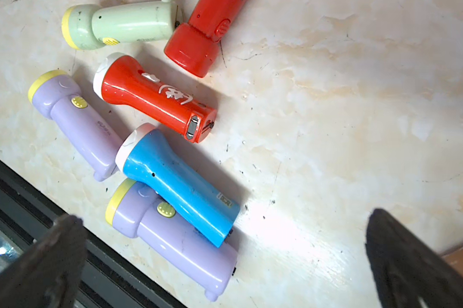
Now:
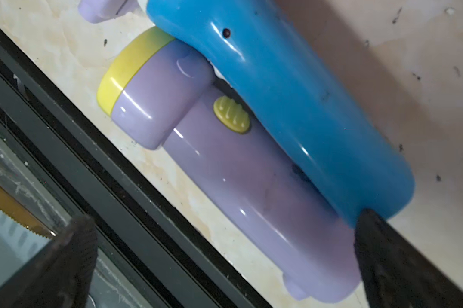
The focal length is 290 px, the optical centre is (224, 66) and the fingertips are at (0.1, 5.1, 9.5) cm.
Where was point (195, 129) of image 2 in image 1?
[149, 220]
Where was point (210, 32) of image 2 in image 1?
[148, 175]
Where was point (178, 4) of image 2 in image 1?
[135, 167]
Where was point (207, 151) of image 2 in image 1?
[155, 230]
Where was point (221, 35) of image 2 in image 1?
[152, 175]
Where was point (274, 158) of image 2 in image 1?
[184, 225]
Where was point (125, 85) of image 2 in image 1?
[117, 208]
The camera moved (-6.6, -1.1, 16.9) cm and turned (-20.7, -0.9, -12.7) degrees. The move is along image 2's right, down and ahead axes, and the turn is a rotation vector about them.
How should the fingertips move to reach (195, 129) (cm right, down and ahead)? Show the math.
In image 1: (149, 220)
Lens distortion: small
Corrected for the turn = (149, 220) rotated by (20.7, 0.9, 12.7) degrees = (143, 86)
Disparity in x = 143 − 195 = -52 px
Pixels from centre = 143 − 224 = -81 px
Depth = (focal length × move right − pixels from centre × move ahead) / disparity = (290 × (-6.6) − (-81) × 16.9) / (-52) = (-1914 − (-1368.9)) / (-52) = -545.1 / (-52) = 10.5 cm
Right of the camera ≈ -1.1 cm
Down from the camera ≈ 2.1 cm
From the fingertips = (right, down, depth) − fingertips = (-1.1, 2.1, 10.5) − (0.1, 5.1, 9.5) = (-1.2, -3.0, 1.0) cm
Is that point where the fingertips would close? no
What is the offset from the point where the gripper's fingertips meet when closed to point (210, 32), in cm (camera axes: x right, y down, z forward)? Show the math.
In image 1: (148, 175)
Lens distortion: small
Corrected for the turn = (148, 175) rotated by (20.7, 0.9, 12.7) degrees = (147, 49)
Disparity in x = 147 − 210 = -63 px
Pixels from centre = 147 − 224 = -77 px
Depth = (focal length × move right − pixels from centre × move ahead) / disparity = (290 × (-6.6) − (-77) × 16.9) / (-63) = (-1914 − (-1301.3)) / (-63) = -612.7 / (-63) = 9.7 cm
Right of the camera = (x − centre x) × depth / focal length = (210 − 224) × 9.7 / 290 = -0.5 cm
Down from the camera = (y − centre y) × depth / focal length = (32 − 66) × 9.7 / 290 = -1.1 cm
From the fingertips = (right, down, depth) − fingertips = (-0.5, -1.1, 9.7) − (0.1, 5.1, 9.5) = (-0.6, -6.2, 0.2) cm
Is that point where the fingertips would close? no
